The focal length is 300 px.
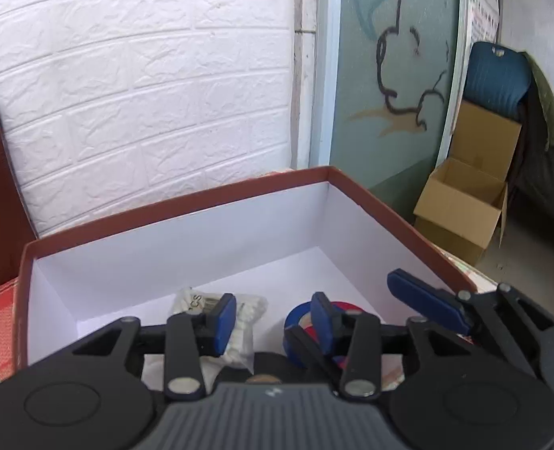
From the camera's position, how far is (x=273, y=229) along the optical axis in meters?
0.290

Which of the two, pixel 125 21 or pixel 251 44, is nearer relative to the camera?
pixel 125 21

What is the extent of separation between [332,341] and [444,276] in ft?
0.442

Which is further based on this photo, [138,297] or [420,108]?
[420,108]

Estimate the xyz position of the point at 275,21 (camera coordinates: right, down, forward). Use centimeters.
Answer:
(-0.1, -34.4, 42.0)

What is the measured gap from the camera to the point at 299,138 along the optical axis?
1.866 feet

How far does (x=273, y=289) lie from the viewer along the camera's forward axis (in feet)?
0.959

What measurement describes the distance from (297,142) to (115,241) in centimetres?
43.5

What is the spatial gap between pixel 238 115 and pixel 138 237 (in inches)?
12.57

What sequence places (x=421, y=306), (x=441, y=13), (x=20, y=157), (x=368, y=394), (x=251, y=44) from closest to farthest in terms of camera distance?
1. (x=368, y=394)
2. (x=421, y=306)
3. (x=20, y=157)
4. (x=251, y=44)
5. (x=441, y=13)

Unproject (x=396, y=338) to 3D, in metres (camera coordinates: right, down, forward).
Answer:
(0.041, 0.038, 0.090)

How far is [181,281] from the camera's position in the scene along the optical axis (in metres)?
0.271

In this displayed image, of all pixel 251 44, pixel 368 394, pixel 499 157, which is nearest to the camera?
pixel 368 394

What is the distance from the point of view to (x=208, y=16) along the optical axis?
1.136ft

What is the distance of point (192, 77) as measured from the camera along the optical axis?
0.382 m

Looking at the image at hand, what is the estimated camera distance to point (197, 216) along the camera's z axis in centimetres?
23.8

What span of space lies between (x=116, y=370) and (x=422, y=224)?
3.691ft

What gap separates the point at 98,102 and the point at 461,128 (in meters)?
1.351

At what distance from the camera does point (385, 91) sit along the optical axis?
0.698 meters

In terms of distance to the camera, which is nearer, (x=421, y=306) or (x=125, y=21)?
(x=421, y=306)

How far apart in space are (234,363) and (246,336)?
0.023m

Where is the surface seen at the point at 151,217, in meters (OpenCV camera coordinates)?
(-0.097, -0.006, 0.218)

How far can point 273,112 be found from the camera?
0.516 metres
